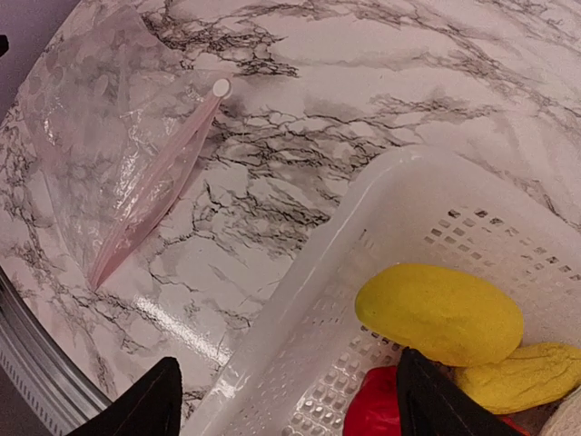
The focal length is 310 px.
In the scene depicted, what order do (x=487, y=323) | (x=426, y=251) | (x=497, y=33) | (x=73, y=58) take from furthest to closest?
(x=73, y=58) > (x=497, y=33) > (x=426, y=251) > (x=487, y=323)

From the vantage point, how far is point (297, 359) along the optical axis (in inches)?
6.61

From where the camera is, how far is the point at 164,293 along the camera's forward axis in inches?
10.45

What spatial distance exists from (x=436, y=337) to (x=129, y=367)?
0.272 m

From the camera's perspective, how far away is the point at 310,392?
22.1 centimetres

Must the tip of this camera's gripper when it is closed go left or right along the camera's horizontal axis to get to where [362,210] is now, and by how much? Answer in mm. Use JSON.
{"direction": "right", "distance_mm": 36}

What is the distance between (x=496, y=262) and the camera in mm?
154

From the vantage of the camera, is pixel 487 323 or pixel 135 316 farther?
pixel 135 316

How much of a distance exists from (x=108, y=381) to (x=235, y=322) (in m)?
0.167

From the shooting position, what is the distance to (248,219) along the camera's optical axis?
26.2cm

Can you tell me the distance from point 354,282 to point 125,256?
0.732 feet

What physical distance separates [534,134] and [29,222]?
0.599 metres

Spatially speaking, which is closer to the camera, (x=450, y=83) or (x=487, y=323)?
(x=487, y=323)

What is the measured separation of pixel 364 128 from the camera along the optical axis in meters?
0.256

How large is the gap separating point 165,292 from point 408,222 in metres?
0.212

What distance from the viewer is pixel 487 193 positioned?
0.410 ft

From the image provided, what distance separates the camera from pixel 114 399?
0.255 m

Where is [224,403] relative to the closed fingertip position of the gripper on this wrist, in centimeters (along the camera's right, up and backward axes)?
(-2.9, -3.9, -3.8)

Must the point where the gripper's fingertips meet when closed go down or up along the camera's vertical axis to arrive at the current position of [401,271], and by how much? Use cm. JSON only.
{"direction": "up", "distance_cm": 1.9}

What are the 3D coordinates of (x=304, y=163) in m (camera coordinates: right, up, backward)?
(0.018, 0.043, -0.261)

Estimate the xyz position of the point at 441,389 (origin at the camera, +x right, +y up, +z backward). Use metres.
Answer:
(0.041, -0.045, -0.065)

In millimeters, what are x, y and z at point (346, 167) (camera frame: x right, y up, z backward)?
(52, 39, -252)

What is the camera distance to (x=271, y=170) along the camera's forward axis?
0.873 feet

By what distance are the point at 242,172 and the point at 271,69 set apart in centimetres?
11.1

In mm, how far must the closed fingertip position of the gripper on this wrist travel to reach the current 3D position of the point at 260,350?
45

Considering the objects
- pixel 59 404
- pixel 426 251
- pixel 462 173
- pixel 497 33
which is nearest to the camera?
pixel 462 173

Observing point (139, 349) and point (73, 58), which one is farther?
point (73, 58)
